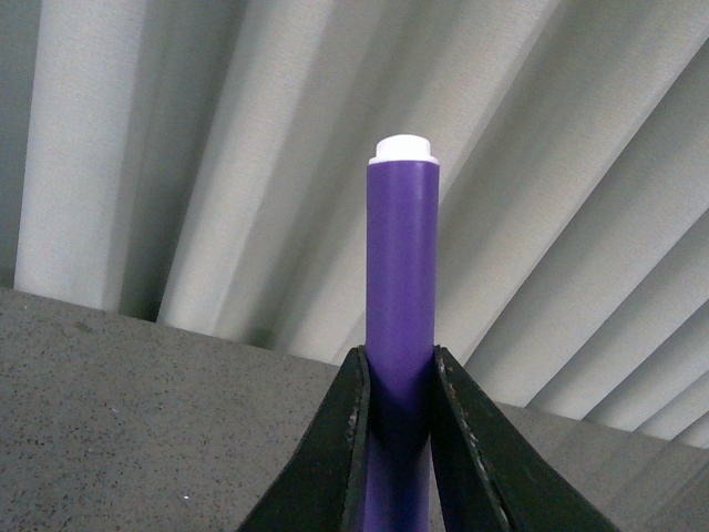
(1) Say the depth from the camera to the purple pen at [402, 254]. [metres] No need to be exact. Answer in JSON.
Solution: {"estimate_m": 0.09}
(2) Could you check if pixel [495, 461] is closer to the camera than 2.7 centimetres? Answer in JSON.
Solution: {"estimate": false}
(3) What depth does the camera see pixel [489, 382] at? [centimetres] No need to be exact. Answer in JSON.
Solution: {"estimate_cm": 55}
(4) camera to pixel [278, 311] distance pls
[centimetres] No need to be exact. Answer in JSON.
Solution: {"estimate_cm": 47}
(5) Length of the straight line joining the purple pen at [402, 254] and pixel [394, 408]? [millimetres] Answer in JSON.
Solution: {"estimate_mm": 31}
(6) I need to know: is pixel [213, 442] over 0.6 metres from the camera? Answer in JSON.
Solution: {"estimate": false}
